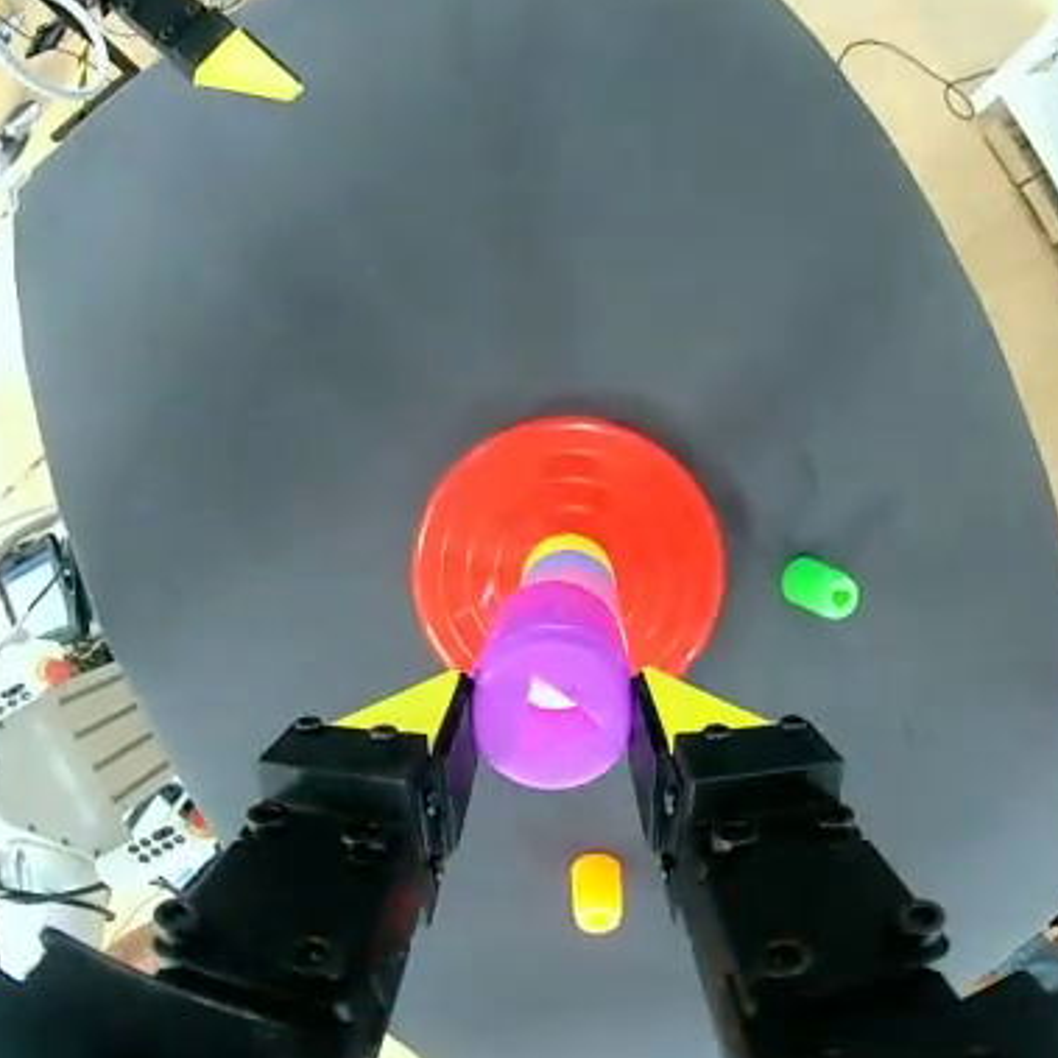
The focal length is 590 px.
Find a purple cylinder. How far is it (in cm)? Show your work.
Location: (554, 671)
Edges: (475, 685), (629, 685)
Size in pixels = 629 - 475 = 154 px
Physical size ≈ 2.7 cm
Distance from the camera = focal length × physical size / size in pixels = 590 × 2.7 / 154 = 10.3 cm
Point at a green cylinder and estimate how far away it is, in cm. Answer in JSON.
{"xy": [819, 587], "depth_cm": 28.9}
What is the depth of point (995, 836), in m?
0.328
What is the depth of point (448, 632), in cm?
30.7
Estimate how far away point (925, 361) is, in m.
0.333
